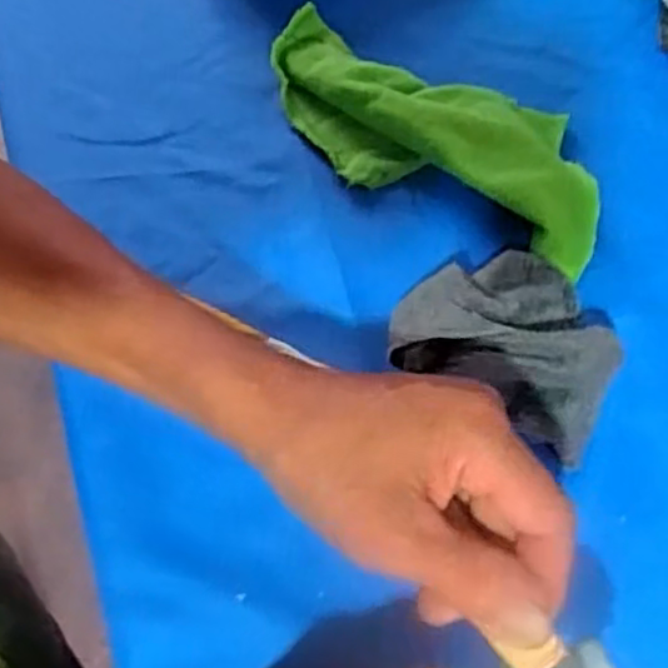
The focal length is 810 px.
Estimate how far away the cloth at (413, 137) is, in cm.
45.4
